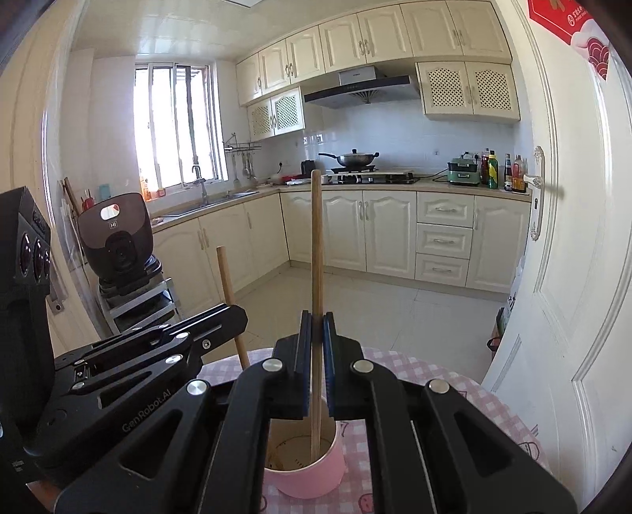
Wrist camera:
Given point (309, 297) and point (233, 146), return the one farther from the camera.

point (233, 146)

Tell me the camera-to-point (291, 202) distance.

2.09m

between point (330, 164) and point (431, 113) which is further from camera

point (330, 164)

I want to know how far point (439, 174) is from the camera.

1.75m

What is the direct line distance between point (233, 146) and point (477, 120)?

2.31m

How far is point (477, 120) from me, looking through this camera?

1.37m

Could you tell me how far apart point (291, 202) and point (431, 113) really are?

1.38m

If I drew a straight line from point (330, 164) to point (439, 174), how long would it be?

1.07m

